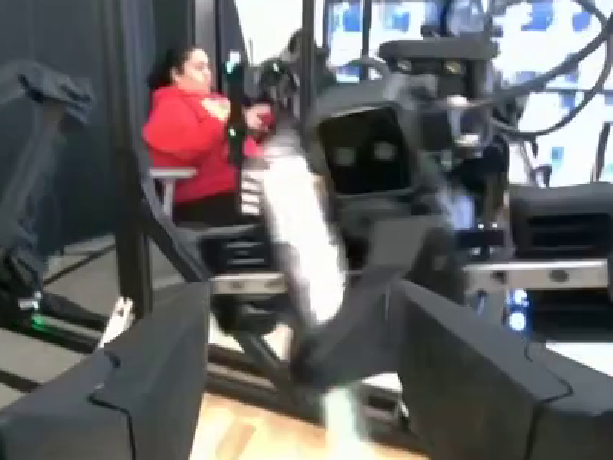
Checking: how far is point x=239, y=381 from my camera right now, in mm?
I'd estimate 616 millimeters.
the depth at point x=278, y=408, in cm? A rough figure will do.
It's 59 centimeters away.
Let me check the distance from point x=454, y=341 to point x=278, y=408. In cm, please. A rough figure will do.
54 centimeters or so.
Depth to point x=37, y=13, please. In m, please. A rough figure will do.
It's 2.47 meters away.
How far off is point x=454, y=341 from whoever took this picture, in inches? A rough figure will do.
Looks like 3 inches.
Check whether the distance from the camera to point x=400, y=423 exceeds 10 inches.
yes
